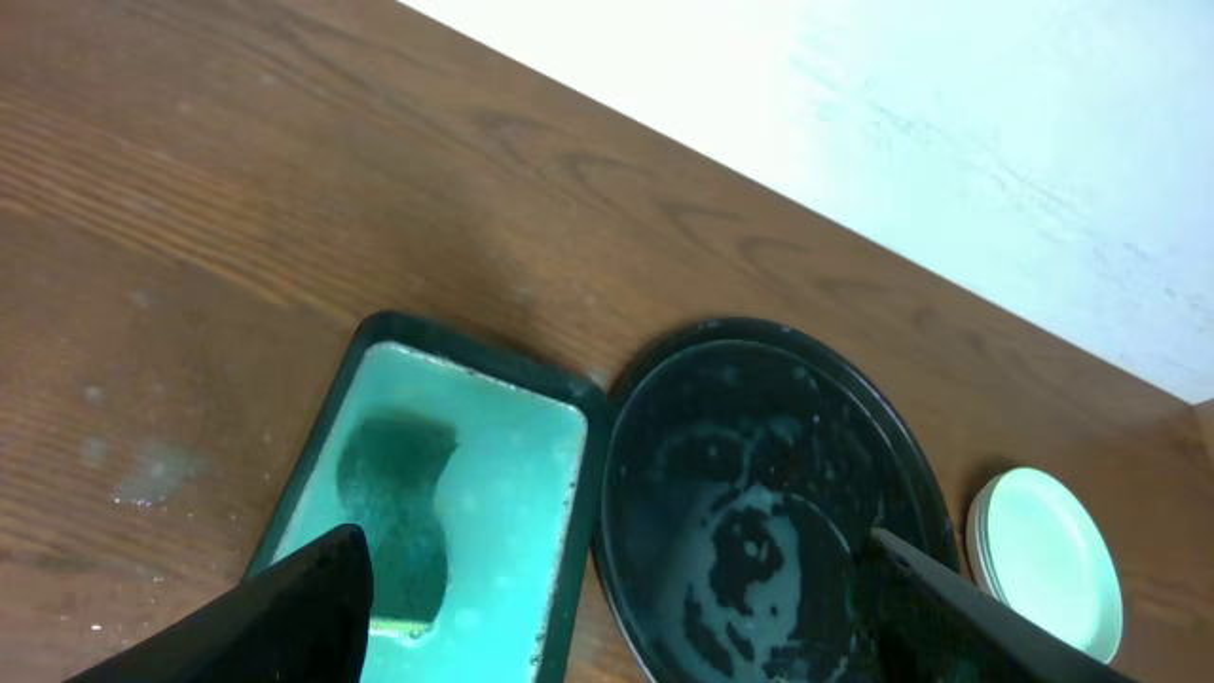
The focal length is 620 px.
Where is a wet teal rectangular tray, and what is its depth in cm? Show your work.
Pixel: (452, 456)
Endpoints: (297, 464), (584, 569)
Apparent span = √((584 - 297)² + (569 - 464)²) = 306 px
Physical span ≈ 19.7 cm
Distance = focal length · physical span / apparent span = 620 · 19.7 / 306 = 39.9 cm
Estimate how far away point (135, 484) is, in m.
0.347
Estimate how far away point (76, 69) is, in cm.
43.7
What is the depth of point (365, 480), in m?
0.392
